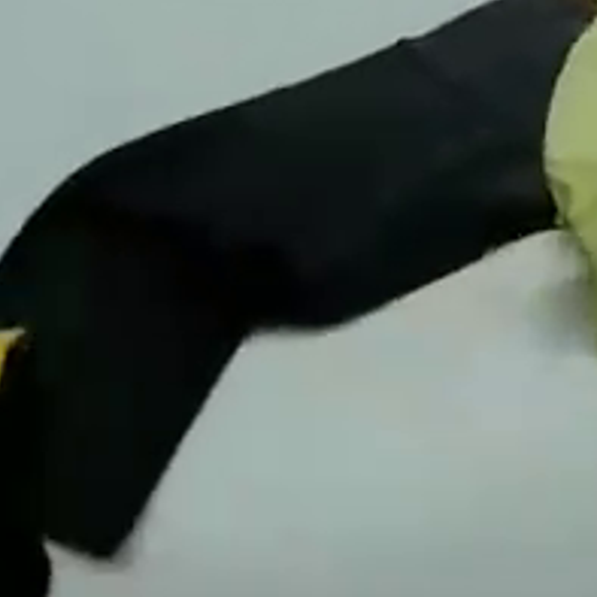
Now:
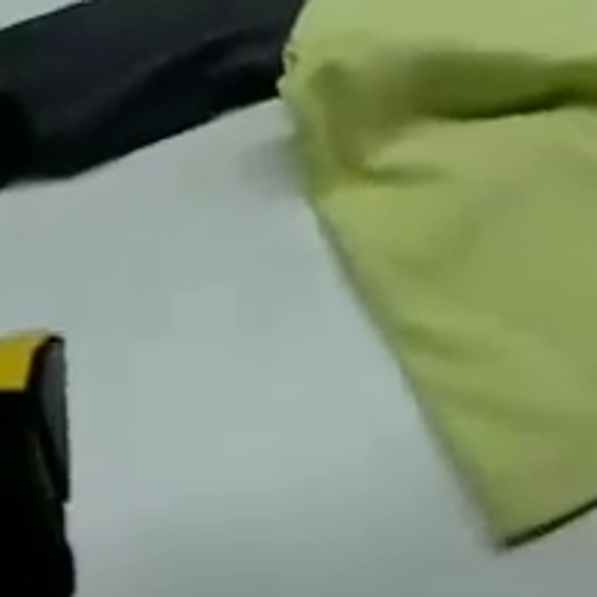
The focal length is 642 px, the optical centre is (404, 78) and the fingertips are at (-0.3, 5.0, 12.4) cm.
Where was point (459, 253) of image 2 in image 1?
out of view
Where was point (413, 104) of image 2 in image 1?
out of view
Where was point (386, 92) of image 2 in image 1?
out of view
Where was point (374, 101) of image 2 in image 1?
out of view
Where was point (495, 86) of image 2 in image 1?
out of view
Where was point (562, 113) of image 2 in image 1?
out of view
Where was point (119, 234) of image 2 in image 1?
[405, 403]
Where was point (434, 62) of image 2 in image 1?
out of view
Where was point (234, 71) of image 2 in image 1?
[501, 198]
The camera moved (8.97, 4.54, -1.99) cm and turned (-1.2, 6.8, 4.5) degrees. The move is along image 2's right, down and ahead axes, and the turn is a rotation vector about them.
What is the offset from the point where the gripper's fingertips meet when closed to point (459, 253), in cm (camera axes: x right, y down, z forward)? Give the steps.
Match in image 1: out of view, so can't triangulate
Depth by eye ≈ 22.2 cm
Right of the camera = (x - centre x) · depth / focal length = (459 - 404) · 22.2 / 642 = 1.9 cm
Down from the camera = (y - centre y) · depth / focal length = (253 - 78) · 22.2 / 642 = 6.1 cm
Offset = (right, down, depth) - fingertips = (1.9, 6.1, 22.2) - (-0.3, 5.0, 12.4) = (2.2, 1.1, 9.8) cm
Between the fingers? no
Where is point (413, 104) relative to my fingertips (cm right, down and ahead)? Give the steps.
Match in image 1: out of view, so can't triangulate
Depth by eye ≈ 26.9 cm
Right of the camera = (x - centre x) · depth / focal length = (413 - 404) · 26.9 / 642 = 0.4 cm
Down from the camera = (y - centre y) · depth / focal length = (104 - 78) · 26.9 / 642 = 1.1 cm
Offset = (right, down, depth) - fingertips = (0.4, 1.1, 26.9) - (-0.3, 5.0, 12.4) = (0.7, -3.9, 14.5) cm
Between the fingers? no
